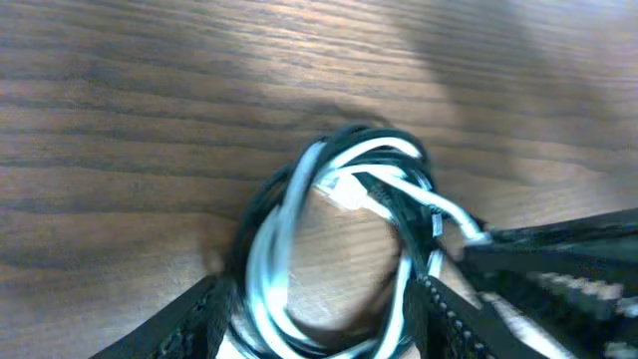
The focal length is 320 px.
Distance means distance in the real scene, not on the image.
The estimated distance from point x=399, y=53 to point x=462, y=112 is 5.7 centimeters.
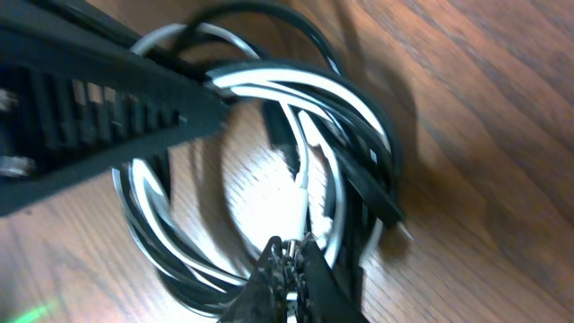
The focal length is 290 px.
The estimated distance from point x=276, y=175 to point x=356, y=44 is 6.5 centimeters.
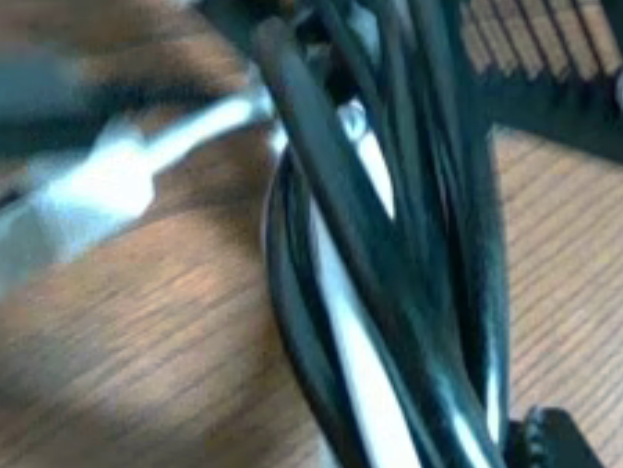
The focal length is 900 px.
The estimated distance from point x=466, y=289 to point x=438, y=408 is 1.2 centimeters.
